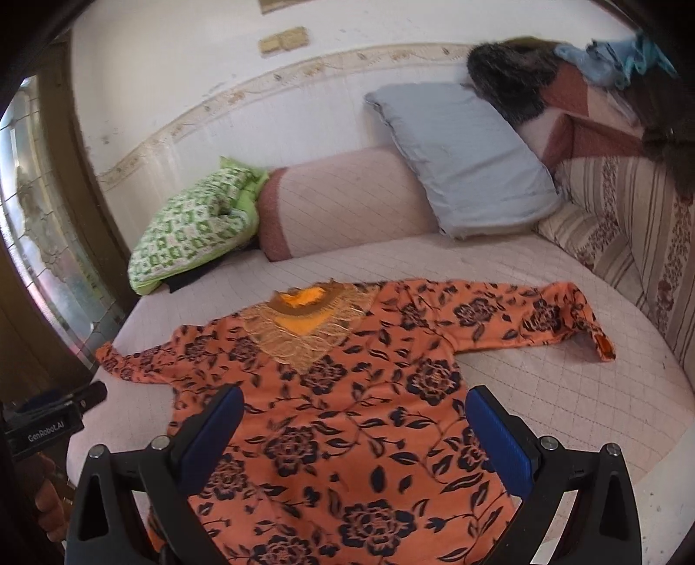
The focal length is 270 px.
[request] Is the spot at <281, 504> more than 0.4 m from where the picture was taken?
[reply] No.
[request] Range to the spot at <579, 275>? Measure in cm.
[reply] 41.6 cm.
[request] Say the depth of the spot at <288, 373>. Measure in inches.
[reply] 15.7 in.
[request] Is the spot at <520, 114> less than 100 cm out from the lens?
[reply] Yes.
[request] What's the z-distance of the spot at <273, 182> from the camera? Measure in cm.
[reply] 73.7 cm.
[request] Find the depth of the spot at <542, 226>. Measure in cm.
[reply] 53.4 cm.
